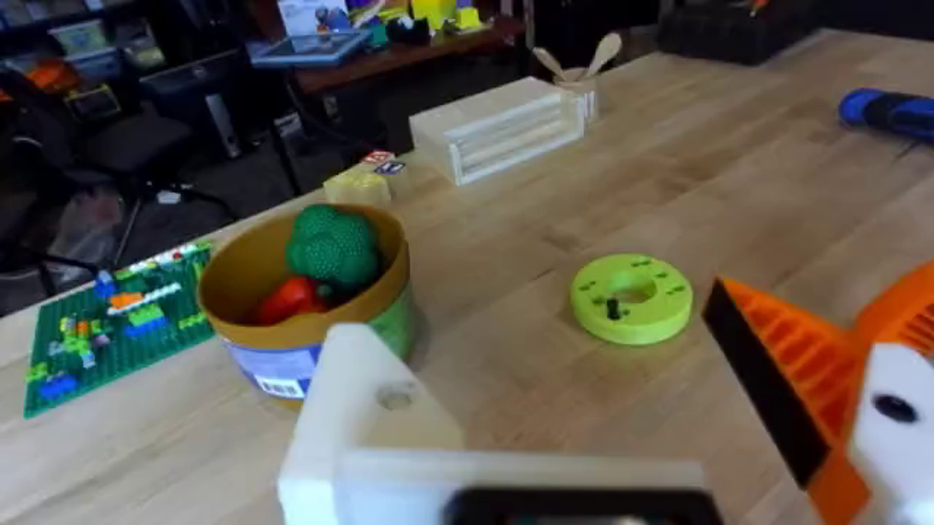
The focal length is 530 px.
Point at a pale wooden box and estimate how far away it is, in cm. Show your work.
Location: (482, 133)
Opposite edges: (420, 155), (580, 102)
Size in the image = sqrt((580 - 420)^2 + (155 - 102)^2) = 169 px
Actual size ≈ 21.0 cm
Depth = focal length * actual size / size in the image = 530 * 21.0 / 169 = 65.9 cm
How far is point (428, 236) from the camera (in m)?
0.548
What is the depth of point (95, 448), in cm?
38.5
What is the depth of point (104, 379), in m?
0.437
